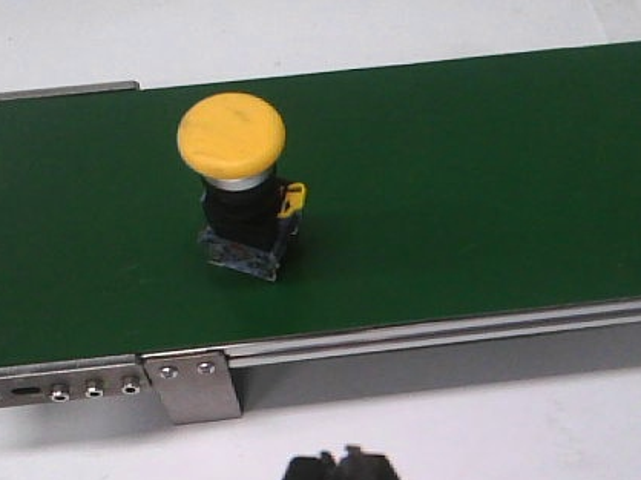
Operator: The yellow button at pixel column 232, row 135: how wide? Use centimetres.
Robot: 4 cm
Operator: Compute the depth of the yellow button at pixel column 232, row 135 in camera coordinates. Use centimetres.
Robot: 27 cm
